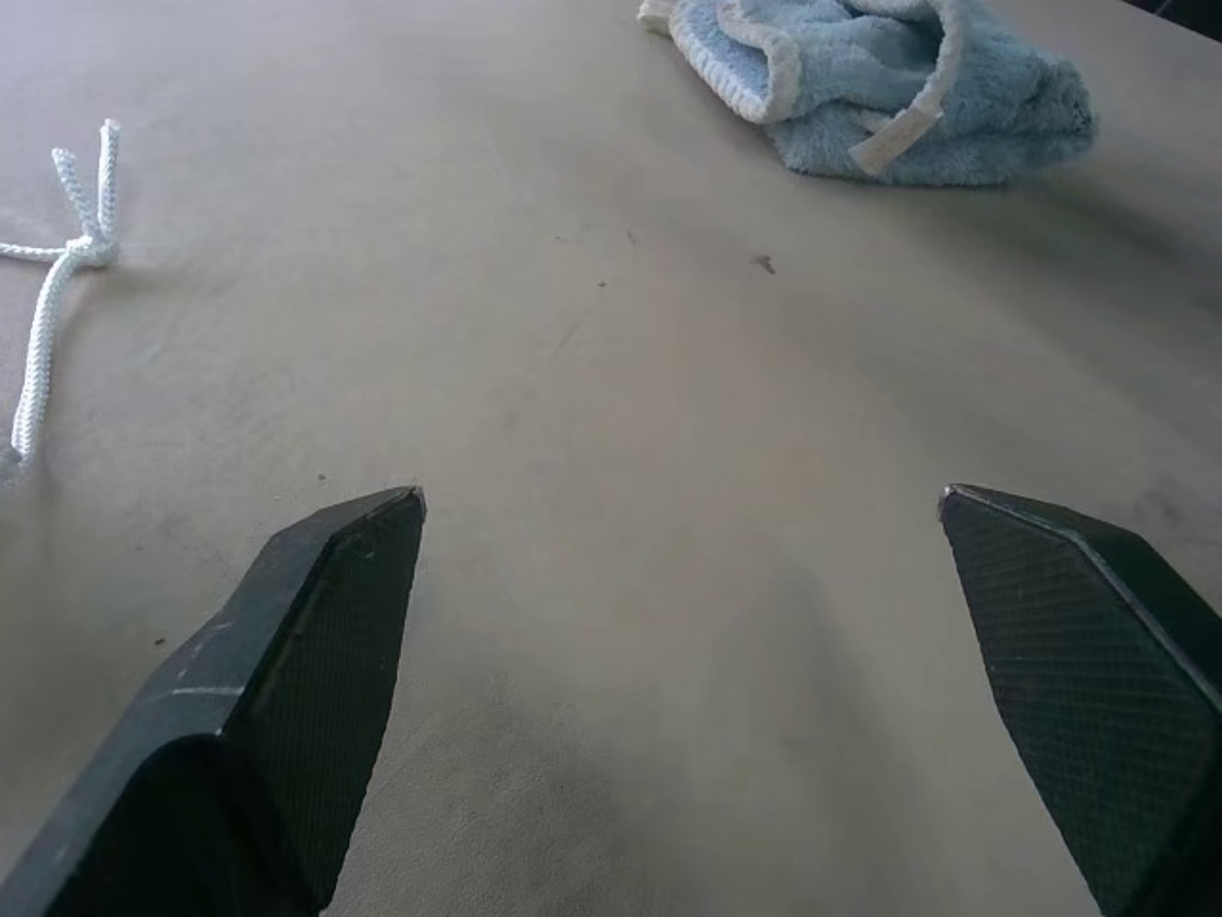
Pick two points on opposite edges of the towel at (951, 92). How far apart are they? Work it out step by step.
True size ≈ 13.3 cm
Edge pixels: (716, 92), (1087, 92)
Size in the image = 1087 - 716 = 371 px
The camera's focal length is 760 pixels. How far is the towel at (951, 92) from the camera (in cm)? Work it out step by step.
Distance = focal length × true size / size in the image = 760 × 13.3 / 371 = 27.2 cm
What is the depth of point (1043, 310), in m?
0.225
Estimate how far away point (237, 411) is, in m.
0.151
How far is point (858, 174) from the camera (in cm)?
25.4
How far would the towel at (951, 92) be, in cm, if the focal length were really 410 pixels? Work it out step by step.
Distance = focal length × true size / size in the image = 410 × 13.3 / 371 = 14.7 cm
